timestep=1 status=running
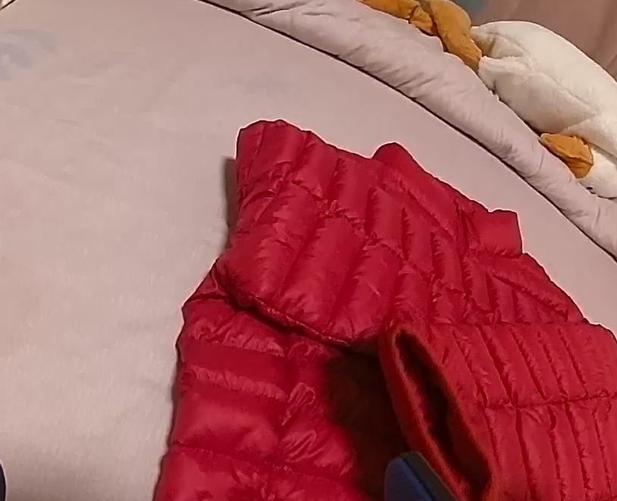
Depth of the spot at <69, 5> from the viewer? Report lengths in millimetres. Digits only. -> 464
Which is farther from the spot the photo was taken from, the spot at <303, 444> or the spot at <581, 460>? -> spot at <581, 460>
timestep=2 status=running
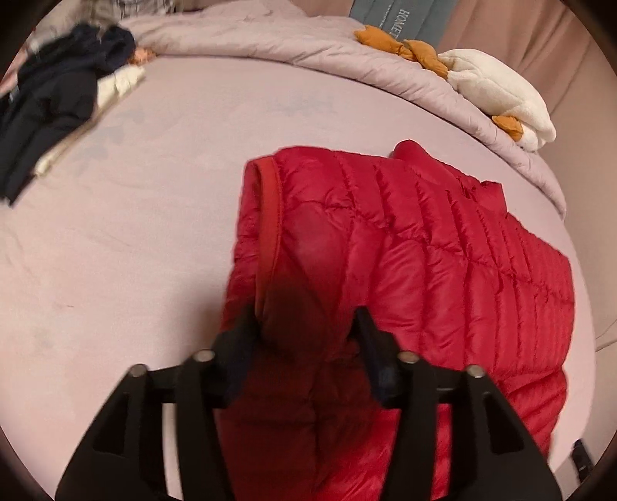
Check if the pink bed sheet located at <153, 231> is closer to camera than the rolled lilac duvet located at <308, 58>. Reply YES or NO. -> YES
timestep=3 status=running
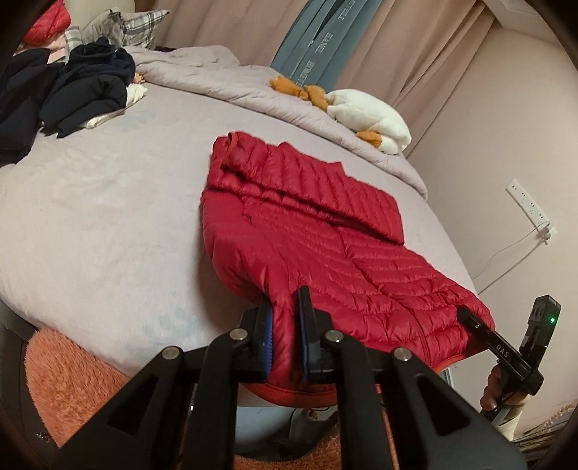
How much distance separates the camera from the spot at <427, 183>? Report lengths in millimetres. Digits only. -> 1391
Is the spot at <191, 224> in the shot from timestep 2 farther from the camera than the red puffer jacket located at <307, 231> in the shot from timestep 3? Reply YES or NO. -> NO
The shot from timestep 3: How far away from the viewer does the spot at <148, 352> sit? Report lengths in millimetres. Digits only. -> 161
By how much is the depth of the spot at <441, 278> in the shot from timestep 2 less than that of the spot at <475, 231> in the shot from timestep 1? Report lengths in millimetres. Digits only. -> 327
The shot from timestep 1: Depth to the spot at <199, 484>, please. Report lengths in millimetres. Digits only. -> 178
